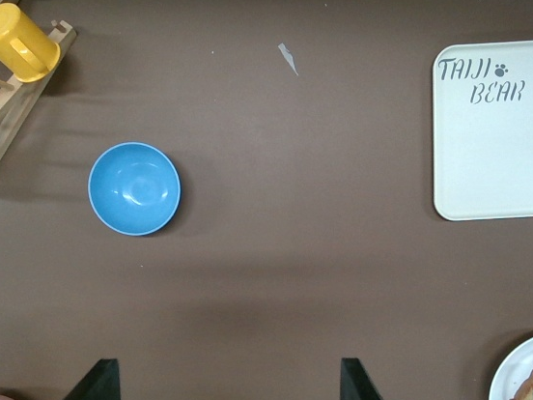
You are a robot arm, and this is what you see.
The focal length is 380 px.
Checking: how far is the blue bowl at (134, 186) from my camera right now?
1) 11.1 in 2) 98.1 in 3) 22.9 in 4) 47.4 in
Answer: 3) 22.9 in
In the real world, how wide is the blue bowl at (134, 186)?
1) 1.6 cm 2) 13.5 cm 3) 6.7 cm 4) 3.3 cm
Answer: 2) 13.5 cm
